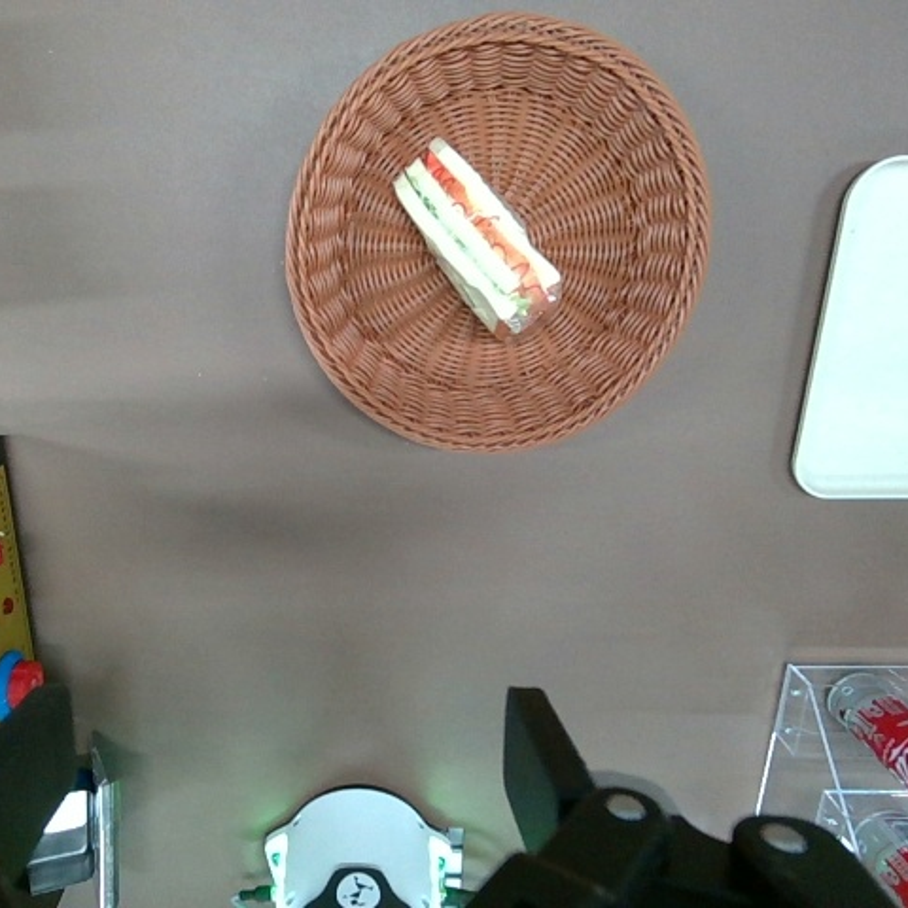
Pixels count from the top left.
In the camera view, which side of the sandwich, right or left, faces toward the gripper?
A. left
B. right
A. left
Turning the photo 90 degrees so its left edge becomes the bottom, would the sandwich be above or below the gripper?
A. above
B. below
A. above
